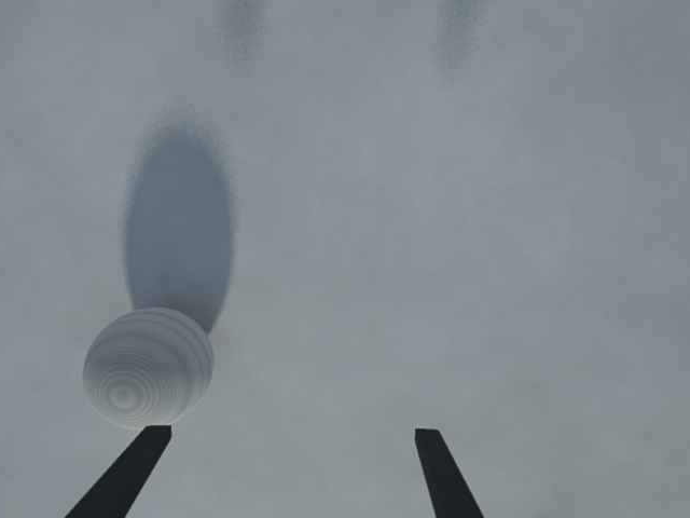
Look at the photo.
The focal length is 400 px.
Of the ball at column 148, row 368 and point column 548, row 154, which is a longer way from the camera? It's point column 548, row 154.
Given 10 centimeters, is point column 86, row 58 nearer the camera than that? no
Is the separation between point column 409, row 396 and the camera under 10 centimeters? no
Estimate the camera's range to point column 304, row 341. Estimated at 16.8 centimeters.
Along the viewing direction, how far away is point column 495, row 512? Looks like 18.8 centimeters.
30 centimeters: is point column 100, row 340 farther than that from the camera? no
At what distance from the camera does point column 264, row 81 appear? 14.8 centimeters or so.
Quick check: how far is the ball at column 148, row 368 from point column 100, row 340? 2.1 centimeters
